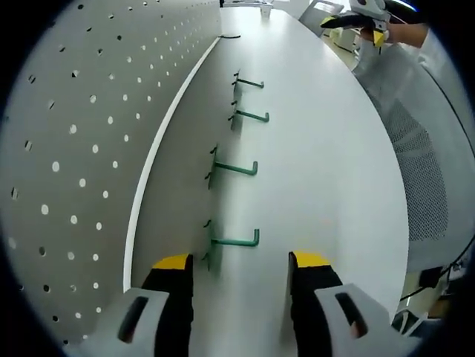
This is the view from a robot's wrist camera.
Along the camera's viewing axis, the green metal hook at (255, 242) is five inches out.
